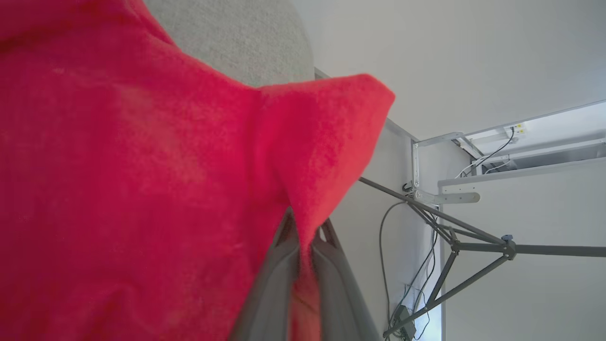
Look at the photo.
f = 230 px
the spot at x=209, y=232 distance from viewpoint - 153 mm
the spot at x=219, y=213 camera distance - 155 mm
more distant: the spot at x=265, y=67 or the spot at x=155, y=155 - the spot at x=265, y=67
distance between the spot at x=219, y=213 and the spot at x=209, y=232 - 14 mm
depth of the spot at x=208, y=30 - 192 mm
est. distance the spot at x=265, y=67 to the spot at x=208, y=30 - 59 mm
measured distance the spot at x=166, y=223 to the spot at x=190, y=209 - 17 mm
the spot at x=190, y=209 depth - 150 mm
